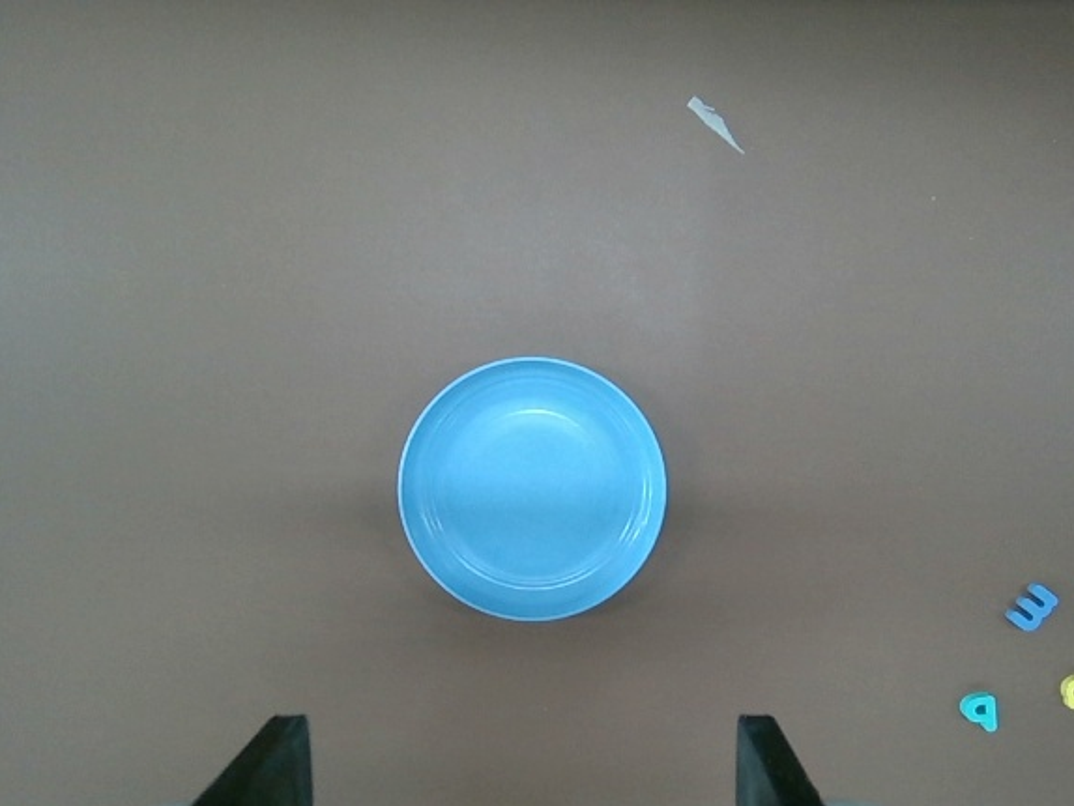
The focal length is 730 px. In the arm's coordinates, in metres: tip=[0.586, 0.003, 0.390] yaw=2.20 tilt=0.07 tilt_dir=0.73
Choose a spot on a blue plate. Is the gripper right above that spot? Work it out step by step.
Blue plate: at (532, 490)
Spot straight below the gripper: (553, 461)
Error right in the picture ~ -0.017 m
Error up in the picture ~ -0.022 m
Picture right, in the arm's axes = (cos(yaw), sin(yaw)) = (cos(2.20), sin(2.20)) = (-0.589, 0.808)
Picture up, in the arm's axes = (-sin(yaw), cos(yaw)) = (-0.808, -0.589)
Move = error right * picture right + error up * picture up = -0.017 * (-0.589, 0.808) + (-0.022) * (-0.808, -0.589) = (0.028, -0.001) m
New position = tip + move = (0.586, 0.003) + (0.028, -0.001) = (0.614, 0.002) m
Distance to move = sqrt(0.028**2 + (-0.001)**2) = 0.028 m
Lined up (within 0.02 m)? 0.028 >= 0.02, so no
